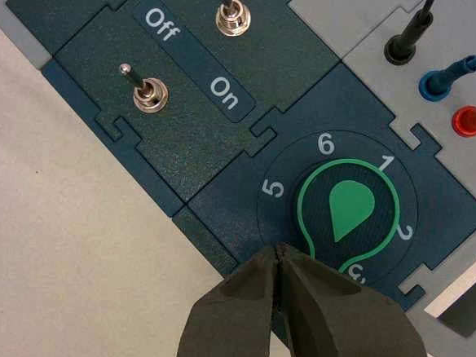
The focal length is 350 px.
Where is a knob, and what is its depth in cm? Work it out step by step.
Pixel: (350, 209)
Edges: (322, 164), (371, 256)
Apparent span = √((371 − 322)² + (256 − 164)²) = 104 px
Actual span ≈ 4.1 cm
Distance from the camera = focal length × actual span / apparent span = 350 × 4.1 / 104 = 13.8 cm
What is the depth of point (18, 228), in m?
0.257
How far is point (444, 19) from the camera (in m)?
0.159
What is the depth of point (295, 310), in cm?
11.0
